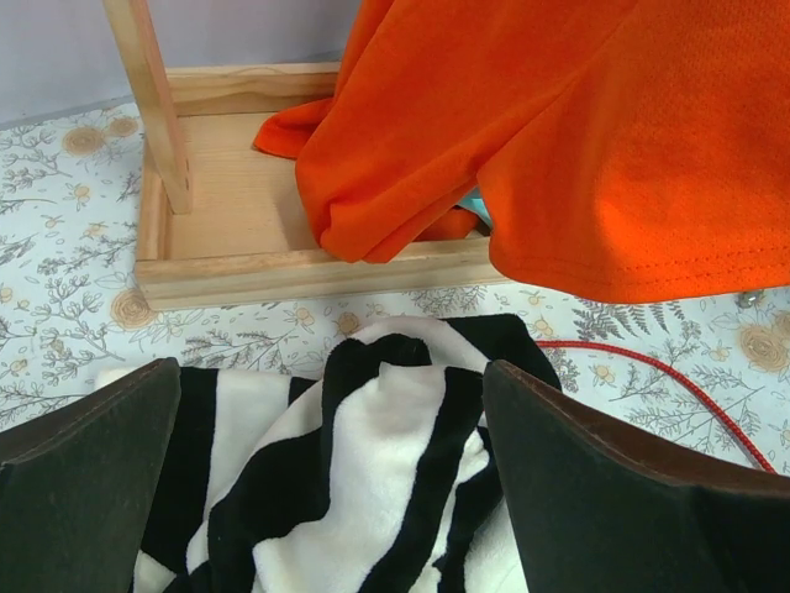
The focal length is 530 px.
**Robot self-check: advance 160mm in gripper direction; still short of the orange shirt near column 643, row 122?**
nope

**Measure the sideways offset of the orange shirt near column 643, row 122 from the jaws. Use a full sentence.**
Measured left/right from the fingertips, the orange shirt near column 643, row 122 sits 4.0in right.

